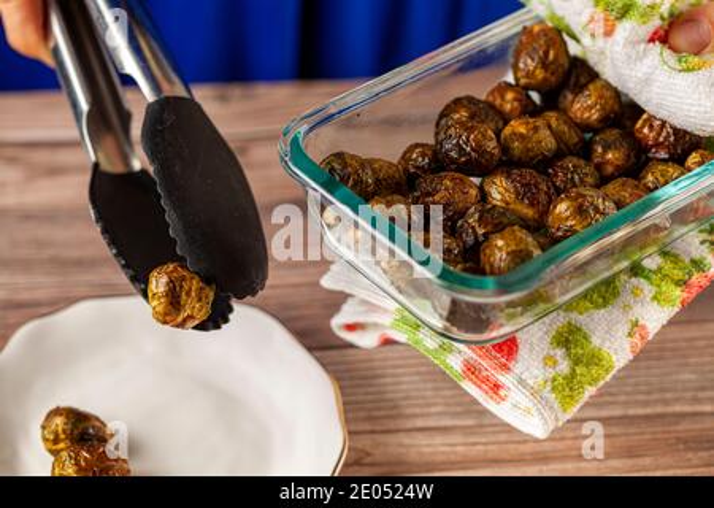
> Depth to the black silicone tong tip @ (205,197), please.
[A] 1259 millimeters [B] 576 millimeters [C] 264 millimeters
B
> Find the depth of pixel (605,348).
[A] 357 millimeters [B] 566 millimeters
B
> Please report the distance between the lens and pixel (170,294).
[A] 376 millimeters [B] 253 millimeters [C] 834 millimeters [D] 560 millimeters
D
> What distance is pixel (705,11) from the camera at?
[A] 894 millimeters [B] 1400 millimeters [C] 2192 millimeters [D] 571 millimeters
D
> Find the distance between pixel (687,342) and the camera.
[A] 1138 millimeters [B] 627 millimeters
B
